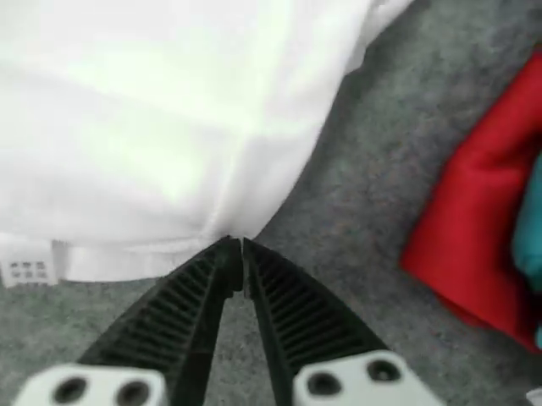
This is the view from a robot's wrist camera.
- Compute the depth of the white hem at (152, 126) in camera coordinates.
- around 11.4 cm
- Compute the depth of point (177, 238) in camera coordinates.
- around 12.4 cm
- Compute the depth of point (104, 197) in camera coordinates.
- around 11.8 cm
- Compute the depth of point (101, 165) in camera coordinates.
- around 11.5 cm
